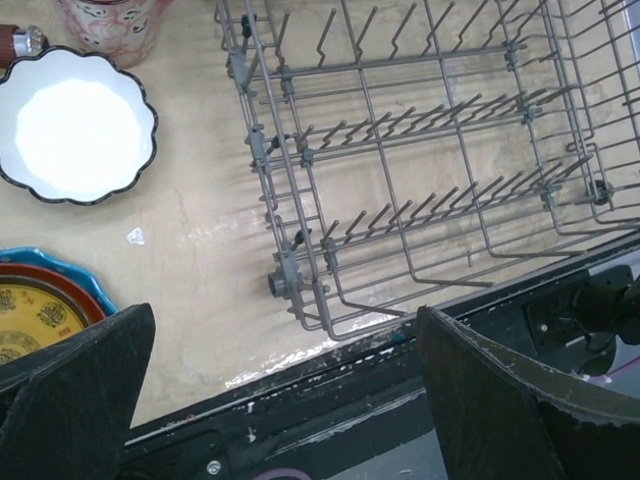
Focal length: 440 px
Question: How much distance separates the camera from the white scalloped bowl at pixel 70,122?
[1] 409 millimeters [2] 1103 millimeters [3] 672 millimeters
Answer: 1

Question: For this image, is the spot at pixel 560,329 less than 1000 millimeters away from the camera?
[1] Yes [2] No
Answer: 1

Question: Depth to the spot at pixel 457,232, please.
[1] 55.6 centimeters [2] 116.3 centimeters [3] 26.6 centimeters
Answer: 1

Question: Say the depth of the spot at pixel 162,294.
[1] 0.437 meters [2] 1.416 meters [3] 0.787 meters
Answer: 1

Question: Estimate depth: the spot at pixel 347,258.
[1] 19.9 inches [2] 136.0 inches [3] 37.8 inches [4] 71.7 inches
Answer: 1

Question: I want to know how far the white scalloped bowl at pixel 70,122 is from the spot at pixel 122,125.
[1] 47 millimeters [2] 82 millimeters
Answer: 1

